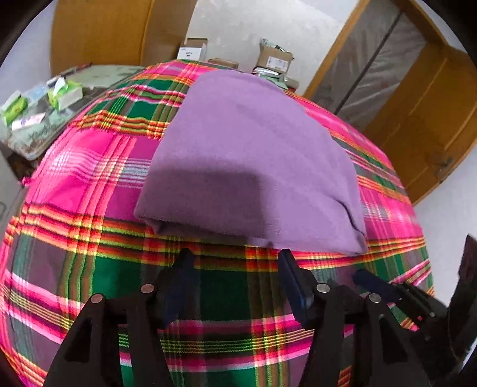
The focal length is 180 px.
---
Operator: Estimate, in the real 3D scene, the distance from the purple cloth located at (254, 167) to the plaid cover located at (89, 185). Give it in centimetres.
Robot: 13.9 centimetres
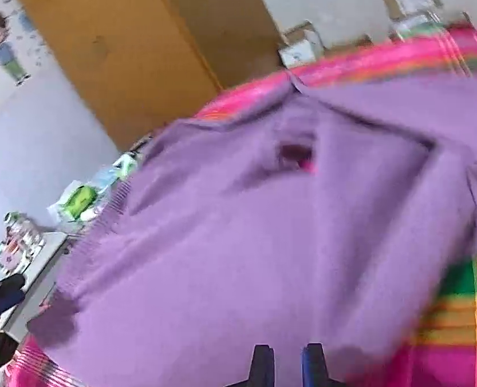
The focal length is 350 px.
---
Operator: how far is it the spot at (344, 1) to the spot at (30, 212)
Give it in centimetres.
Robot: 165.9 centimetres
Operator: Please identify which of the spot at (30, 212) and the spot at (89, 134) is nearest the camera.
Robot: the spot at (30, 212)
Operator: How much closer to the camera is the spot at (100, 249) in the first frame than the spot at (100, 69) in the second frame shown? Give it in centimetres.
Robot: 133.1 centimetres
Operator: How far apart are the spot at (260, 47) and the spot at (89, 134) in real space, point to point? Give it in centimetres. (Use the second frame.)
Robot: 95.0 centimetres
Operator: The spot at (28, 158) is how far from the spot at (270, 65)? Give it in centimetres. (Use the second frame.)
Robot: 118.8 centimetres
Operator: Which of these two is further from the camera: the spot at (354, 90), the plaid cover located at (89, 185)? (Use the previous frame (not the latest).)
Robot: the spot at (354, 90)
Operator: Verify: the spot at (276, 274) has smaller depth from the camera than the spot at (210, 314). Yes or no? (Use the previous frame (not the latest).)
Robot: no
